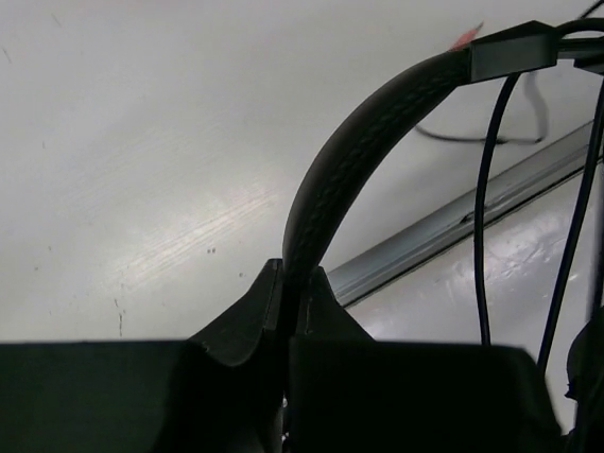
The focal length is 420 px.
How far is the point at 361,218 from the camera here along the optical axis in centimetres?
45.1

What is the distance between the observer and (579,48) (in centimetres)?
11.2

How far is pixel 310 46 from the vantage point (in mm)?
445

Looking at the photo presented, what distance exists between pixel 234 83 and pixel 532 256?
37.2 cm

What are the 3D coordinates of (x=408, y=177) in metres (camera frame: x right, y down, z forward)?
(0.115, -0.053, 0.449)

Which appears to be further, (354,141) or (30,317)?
(30,317)

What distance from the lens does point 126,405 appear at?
0.104 feet

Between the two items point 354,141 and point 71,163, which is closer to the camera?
point 354,141

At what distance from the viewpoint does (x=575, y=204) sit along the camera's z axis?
439 millimetres

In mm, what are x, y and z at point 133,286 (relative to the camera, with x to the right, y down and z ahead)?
(-182, 65, 454)

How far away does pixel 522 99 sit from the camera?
445mm

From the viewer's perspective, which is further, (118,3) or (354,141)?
(118,3)

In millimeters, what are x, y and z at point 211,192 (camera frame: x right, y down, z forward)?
(-96, -36, 451)

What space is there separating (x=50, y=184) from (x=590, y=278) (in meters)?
0.594

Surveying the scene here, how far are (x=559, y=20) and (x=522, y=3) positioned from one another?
0.045m

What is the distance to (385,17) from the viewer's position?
0.443 meters

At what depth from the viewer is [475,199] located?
450mm

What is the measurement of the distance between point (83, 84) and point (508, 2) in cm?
46.8

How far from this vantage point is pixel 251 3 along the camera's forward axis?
444 mm

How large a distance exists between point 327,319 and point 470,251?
15.50 inches

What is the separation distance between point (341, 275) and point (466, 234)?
143 millimetres
